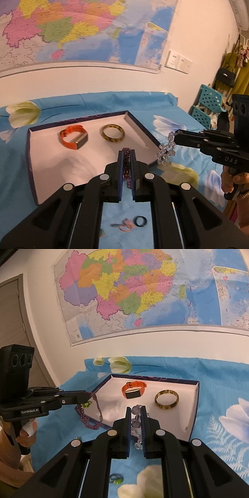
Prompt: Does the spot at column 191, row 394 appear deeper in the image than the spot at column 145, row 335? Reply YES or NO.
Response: NO.

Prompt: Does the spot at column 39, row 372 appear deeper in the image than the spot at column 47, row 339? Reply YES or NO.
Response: YES.

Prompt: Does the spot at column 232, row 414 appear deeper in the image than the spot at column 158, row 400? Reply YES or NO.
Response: NO.

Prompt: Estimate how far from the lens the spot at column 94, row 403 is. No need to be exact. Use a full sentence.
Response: From the lens, the spot at column 94, row 403 is about 35 centimetres away.

